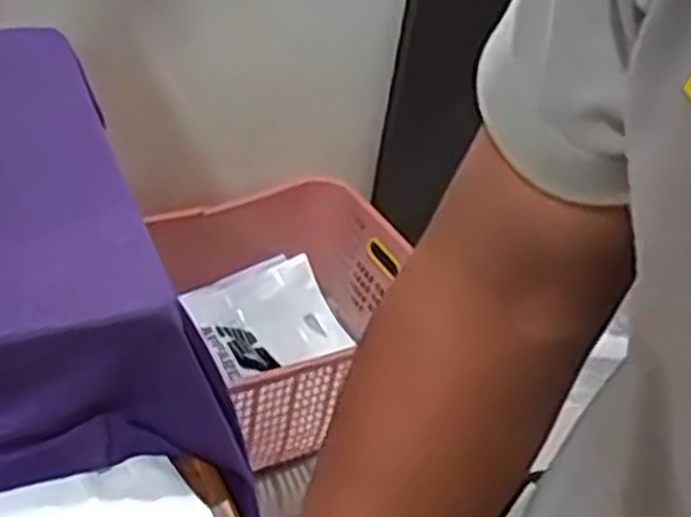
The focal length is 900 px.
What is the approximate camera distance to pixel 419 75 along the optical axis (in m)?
1.53

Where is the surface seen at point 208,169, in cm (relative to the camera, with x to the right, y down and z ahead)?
(-24.4, -15.6, 157.8)

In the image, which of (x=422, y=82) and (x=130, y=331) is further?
(x=422, y=82)

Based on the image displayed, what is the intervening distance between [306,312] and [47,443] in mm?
1107

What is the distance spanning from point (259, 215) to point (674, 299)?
142.2cm

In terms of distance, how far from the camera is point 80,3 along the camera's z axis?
1.55 metres

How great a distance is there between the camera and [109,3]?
1570mm

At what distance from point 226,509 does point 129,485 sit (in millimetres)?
71

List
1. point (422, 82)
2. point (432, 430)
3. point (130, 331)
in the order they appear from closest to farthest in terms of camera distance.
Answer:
point (432, 430) < point (130, 331) < point (422, 82)

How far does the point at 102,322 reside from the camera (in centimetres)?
57.0

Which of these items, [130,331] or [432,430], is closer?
[432,430]

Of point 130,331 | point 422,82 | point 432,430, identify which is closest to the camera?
point 432,430

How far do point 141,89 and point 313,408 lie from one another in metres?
0.71

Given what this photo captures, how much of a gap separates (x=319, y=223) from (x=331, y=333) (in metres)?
0.21

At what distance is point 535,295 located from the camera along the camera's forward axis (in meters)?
0.36

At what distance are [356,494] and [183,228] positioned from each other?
120.2 cm

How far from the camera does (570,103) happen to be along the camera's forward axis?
30.9cm

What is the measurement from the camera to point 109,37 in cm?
160.4

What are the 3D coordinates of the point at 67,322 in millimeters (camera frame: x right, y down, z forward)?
(-178, 41, 560)

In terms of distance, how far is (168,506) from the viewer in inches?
22.87

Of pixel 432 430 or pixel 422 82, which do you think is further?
pixel 422 82

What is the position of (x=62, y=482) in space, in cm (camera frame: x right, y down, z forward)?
(-18.6, 14.7, 56.6)

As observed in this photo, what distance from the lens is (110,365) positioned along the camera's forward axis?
583 mm
